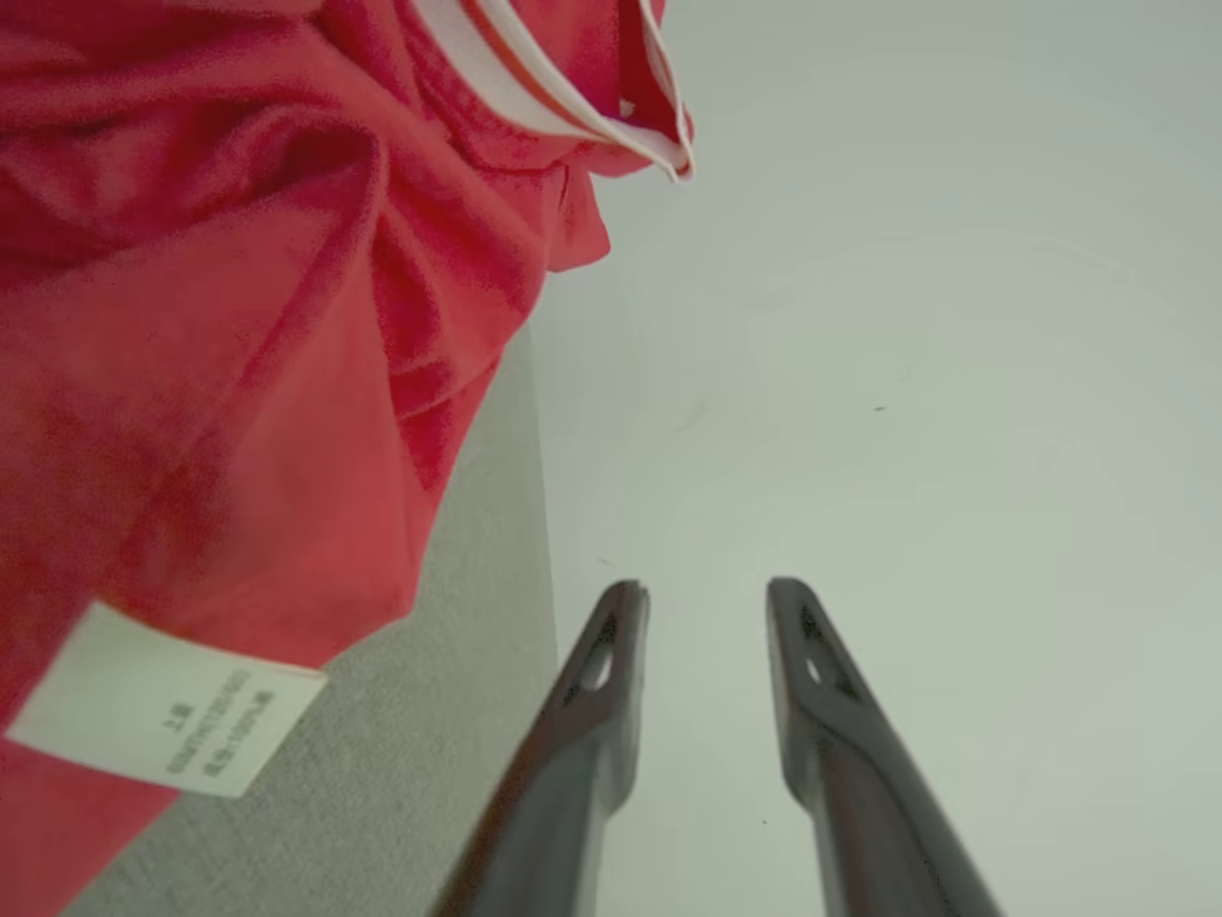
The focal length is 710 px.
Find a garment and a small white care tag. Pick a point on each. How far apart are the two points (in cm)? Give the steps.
Garment: pixel (176, 231), depth ≈ 8.4 cm
Small white care tag: pixel (163, 710), depth ≈ 9.5 cm
Gap in the image plane ≈ 6.3 cm
Depth gap = 9.5 − 8.4 = 1.1 cm
Total distance = √(gap in the image plane² + depth gap²) = √(6.3² + 1.1²) = 6.4 cm
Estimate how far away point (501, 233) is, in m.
0.14
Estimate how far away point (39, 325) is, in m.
0.07
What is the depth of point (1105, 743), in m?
0.64
